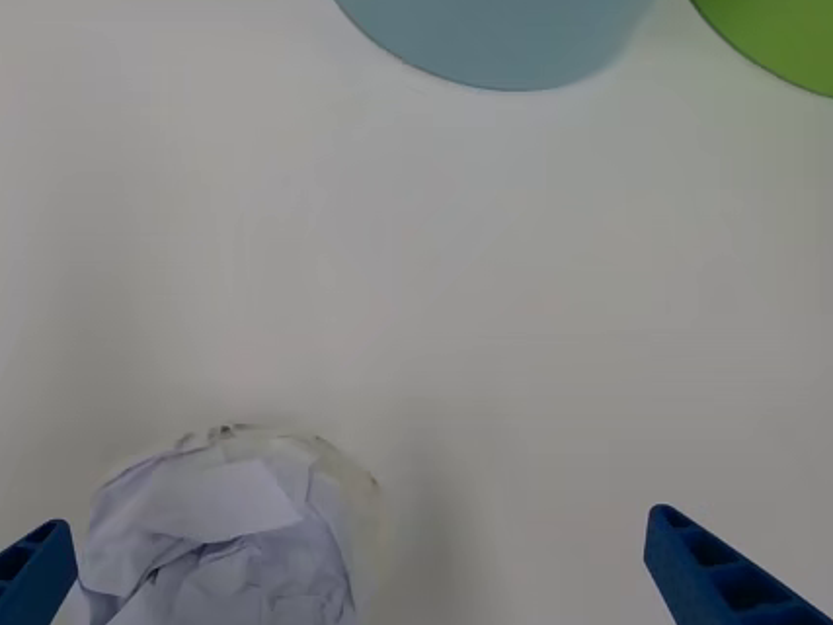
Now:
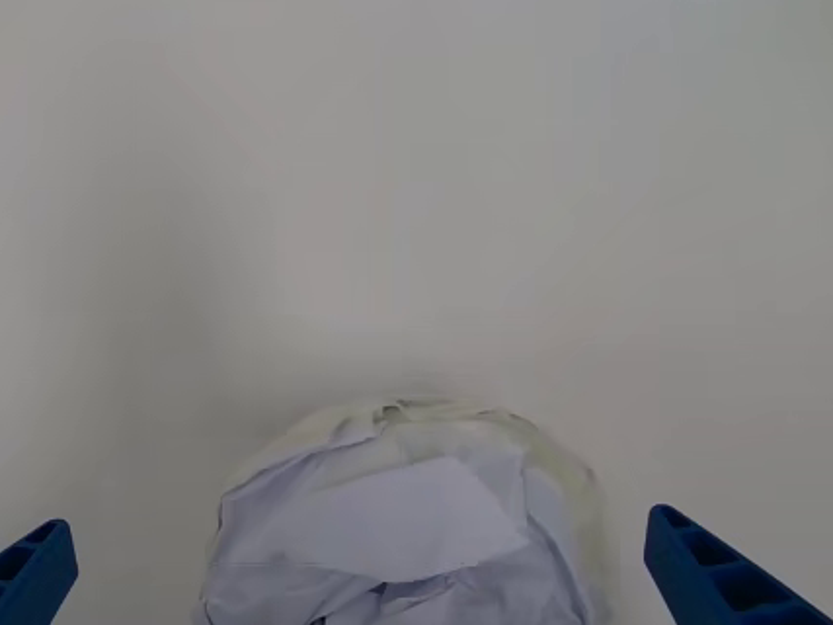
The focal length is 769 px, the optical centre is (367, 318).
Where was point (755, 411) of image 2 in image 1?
[539, 451]
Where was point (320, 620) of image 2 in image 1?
[155, 570]
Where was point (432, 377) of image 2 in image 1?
[286, 416]
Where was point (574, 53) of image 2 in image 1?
[426, 163]
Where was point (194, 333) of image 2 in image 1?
[96, 373]
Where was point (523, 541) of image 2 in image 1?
[298, 518]
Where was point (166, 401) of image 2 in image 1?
[69, 426]
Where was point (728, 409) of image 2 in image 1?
[518, 449]
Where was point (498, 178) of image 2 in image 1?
[355, 260]
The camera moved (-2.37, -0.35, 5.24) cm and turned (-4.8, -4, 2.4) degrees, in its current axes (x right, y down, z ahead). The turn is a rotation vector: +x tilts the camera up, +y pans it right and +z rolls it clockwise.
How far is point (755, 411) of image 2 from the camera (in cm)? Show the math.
In image 1: (539, 451)
Lens distortion: small
Without the rotation = (539, 451) rotated by (4.8, 4, -2.4) degrees = (598, 379)
Shift in x = 598 − 755 = -157 px
Pixels from centre = 598 − 367 = 231 px
Depth = (focal length × move right − pixels from centre × move ahead) / shift = (769 × (-2.37) − 231 × 5.24) / (-157) = (-1822.53 − 1210.44) / (-157) = -3032.97 / (-157) = 19.3 cm
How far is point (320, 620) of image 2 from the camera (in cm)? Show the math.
In image 1: (155, 570)
Lens distortion: small
Without the rotation = (155, 570) rotated by (4.8, 4, -2.4) degrees = (225, 504)
Shift in y = 504 − 620 = -116 px
Pixels from centre = 504 − 318 = 186 px
Depth = (focal length × move down − pixels from centre × move ahead) / shift = (769 × (-0.35) − 186 × 5.24) / (-116) = (-269.15 − 974.64) / (-116) = -1243.79 / (-116) = 10.7 cm
